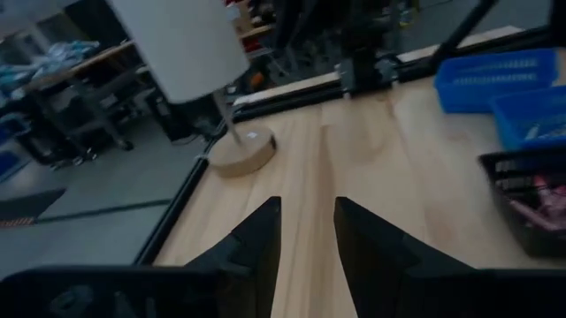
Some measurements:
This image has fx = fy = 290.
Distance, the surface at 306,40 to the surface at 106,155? Roughly 3.89 m.
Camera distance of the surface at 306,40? Roughly 0.33 m.
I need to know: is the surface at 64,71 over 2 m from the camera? Yes.
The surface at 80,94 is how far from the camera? Roughly 3.10 m.
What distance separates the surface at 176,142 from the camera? Roughly 3.11 m.
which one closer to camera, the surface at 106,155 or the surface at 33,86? The surface at 33,86.
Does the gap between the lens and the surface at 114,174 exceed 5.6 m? No.
